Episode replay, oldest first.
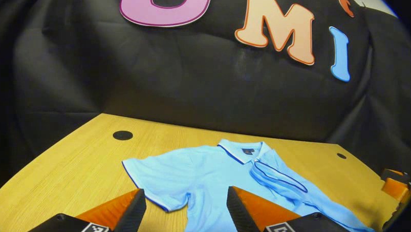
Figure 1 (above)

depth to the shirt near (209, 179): 28.8 cm
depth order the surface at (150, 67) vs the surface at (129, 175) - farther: the surface at (150, 67)
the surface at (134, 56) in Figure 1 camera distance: 41.6 cm
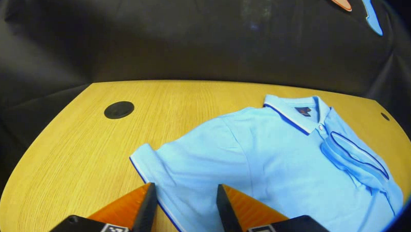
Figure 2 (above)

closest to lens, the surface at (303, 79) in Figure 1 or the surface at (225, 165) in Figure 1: the surface at (225, 165) in Figure 1
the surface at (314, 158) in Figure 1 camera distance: 44.0 cm
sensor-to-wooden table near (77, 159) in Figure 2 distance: 14.8 cm
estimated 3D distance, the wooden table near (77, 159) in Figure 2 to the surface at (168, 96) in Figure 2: 19.6 cm
